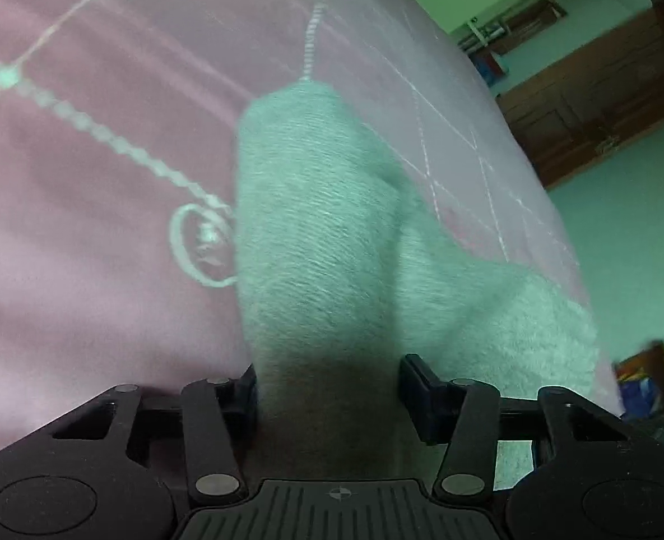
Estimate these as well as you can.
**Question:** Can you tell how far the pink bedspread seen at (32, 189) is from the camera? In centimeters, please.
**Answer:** Seen from the camera, the pink bedspread seen at (32, 189) lies at a depth of 11.2cm.

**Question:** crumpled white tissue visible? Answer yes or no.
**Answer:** No.

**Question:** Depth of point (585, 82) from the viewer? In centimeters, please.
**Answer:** The depth of point (585, 82) is 231.5cm.

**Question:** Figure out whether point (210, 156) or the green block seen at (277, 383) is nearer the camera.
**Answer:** This image doesn't seem to have a green block in it.

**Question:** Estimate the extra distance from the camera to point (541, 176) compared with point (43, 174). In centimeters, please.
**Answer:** How much farther point (541, 176) is than point (43, 174) from the camera: 229.2cm.

